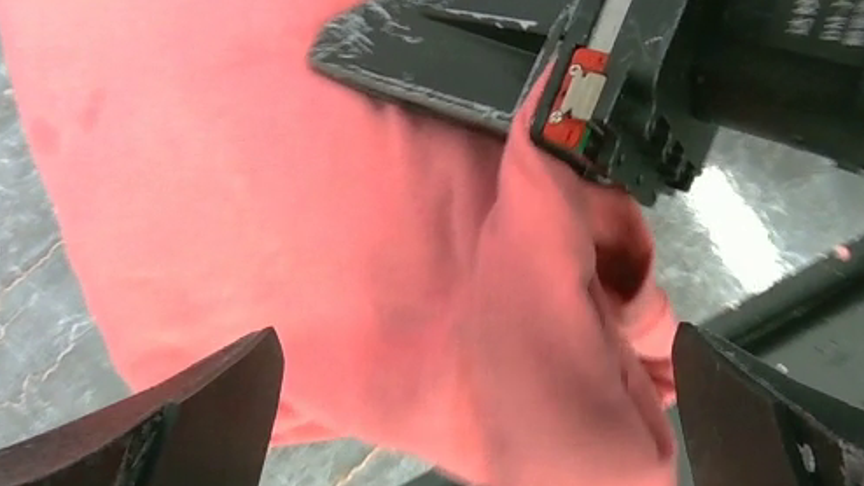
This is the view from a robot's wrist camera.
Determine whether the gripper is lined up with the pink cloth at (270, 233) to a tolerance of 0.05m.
no
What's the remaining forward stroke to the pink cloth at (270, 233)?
0.070m.
